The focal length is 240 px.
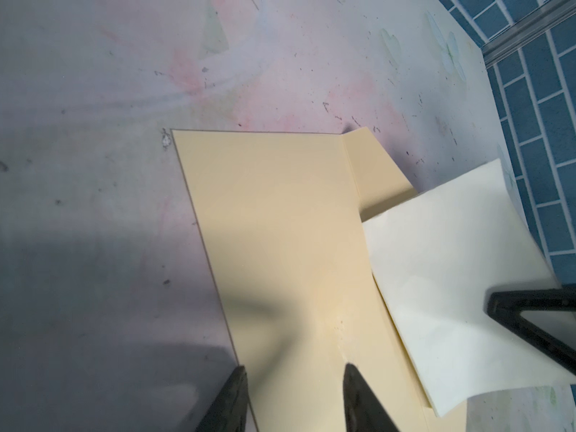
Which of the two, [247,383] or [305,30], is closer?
[247,383]

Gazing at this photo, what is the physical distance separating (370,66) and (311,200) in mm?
151

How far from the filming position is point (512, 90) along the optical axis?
52.5cm

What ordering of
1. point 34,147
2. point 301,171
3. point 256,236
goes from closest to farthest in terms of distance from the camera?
point 34,147 < point 256,236 < point 301,171

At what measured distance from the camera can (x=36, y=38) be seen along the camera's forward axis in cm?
8.8

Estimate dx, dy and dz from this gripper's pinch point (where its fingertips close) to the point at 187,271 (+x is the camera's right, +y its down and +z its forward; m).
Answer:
(-0.040, -0.038, 0.004)

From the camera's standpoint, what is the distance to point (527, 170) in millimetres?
502

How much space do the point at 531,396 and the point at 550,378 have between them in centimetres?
23.5

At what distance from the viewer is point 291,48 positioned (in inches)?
6.44

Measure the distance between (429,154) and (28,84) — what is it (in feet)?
0.936

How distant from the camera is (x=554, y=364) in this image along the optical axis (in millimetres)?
134

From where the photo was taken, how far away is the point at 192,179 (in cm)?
10.5

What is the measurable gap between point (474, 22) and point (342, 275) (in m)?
0.599

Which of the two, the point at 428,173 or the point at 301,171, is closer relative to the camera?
the point at 301,171

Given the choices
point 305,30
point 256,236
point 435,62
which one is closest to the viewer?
point 256,236

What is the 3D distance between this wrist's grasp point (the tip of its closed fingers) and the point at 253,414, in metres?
0.023

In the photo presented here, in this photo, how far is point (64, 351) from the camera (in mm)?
70

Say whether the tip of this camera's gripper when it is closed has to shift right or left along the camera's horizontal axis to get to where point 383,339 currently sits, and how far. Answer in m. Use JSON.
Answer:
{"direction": "right", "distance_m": 0.059}

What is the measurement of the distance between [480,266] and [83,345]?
0.200 m

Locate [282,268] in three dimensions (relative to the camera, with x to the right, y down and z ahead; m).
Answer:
(-0.003, 0.025, 0.118)

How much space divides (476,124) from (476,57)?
0.588 feet

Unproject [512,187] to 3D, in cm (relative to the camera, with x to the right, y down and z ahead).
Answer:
(40.9, -4.7, 43.7)

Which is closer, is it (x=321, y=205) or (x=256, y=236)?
(x=256, y=236)

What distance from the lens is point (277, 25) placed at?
161mm

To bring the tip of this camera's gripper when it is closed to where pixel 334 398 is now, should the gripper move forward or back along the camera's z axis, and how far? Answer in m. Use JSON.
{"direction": "forward", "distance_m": 0.026}

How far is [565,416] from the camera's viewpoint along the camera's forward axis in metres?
0.345

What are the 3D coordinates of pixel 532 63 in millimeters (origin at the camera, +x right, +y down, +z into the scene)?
(491, -283, 502)
